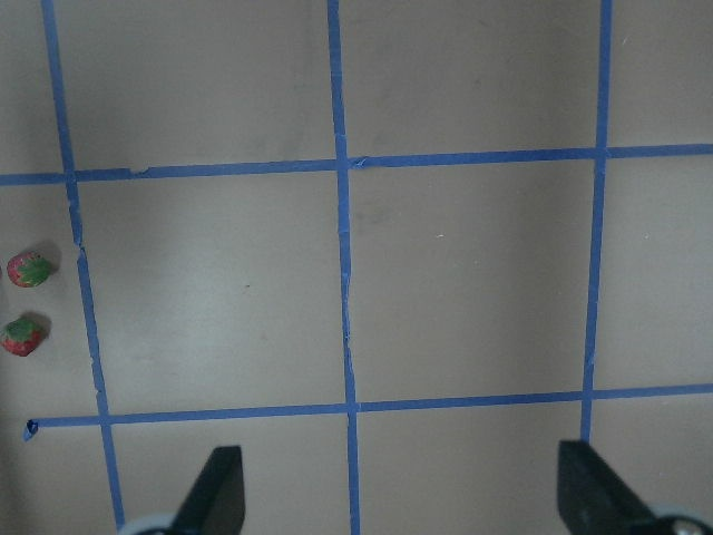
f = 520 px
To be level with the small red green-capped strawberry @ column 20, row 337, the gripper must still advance 12.0 in.
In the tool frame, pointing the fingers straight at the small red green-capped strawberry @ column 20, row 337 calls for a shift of 12.8 in to the left and 1.4 in down.
